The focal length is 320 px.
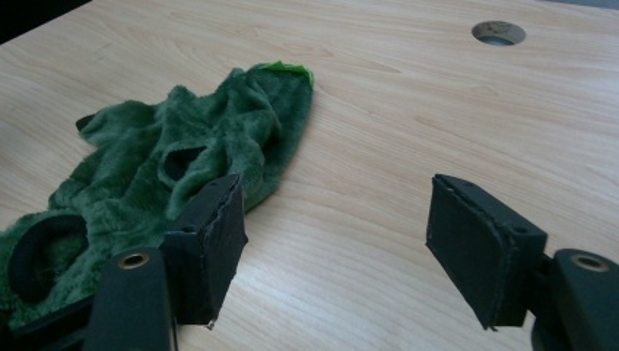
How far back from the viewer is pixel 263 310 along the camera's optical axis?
0.567ft

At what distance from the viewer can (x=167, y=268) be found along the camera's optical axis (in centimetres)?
6.5

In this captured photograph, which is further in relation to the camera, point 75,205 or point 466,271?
point 75,205

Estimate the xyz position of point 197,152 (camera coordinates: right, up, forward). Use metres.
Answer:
(-0.074, 0.015, 0.213)

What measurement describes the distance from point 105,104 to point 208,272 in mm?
310

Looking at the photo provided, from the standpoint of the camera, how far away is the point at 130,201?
199 millimetres

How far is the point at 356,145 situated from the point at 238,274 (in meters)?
0.125

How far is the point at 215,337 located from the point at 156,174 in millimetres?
113

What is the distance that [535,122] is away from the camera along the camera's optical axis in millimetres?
238

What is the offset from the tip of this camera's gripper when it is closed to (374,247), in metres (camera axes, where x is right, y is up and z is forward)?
(0.030, -0.037, 0.077)

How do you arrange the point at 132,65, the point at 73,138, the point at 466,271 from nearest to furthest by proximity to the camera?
the point at 466,271 < the point at 73,138 < the point at 132,65

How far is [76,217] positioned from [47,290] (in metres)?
0.042

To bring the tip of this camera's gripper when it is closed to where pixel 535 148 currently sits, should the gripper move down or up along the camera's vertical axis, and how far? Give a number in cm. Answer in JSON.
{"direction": "up", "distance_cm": 2.5}

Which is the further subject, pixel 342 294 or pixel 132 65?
pixel 132 65

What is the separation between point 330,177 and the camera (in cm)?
22.5

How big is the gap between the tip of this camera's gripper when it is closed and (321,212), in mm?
97

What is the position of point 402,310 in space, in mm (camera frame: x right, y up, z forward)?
(49, -71, 166)

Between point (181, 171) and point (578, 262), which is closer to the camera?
point (578, 262)

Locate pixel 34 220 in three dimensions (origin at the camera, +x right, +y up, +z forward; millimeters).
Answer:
(-165, -27, 189)

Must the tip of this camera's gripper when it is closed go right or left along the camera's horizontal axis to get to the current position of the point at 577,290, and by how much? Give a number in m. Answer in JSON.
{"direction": "right", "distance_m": 0.038}

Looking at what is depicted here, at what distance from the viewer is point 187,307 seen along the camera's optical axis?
71 mm

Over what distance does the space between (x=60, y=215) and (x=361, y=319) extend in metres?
0.185

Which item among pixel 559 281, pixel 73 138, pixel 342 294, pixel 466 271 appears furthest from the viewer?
pixel 73 138

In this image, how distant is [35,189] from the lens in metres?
0.248

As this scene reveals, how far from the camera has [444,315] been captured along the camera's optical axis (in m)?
0.162

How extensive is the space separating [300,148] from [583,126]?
0.209 m

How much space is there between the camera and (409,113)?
257mm
